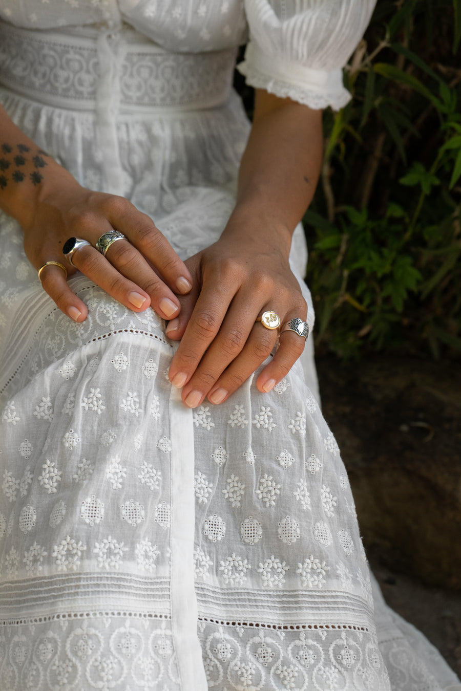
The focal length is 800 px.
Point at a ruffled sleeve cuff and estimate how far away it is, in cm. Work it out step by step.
Pixel: (294, 79)
Opposite edges: (239, 63), (349, 99)
Span in pixels = √((349 − 239)² + (99 − 63)²) = 116 px
True span ≈ 11.0 cm
Distance from the camera = focal length × true span / span in pixels = 800 × 11.0 / 116 = 75.9 cm
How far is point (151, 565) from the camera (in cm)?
54.1
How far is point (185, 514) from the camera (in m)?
0.57
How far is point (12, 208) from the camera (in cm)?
71.1
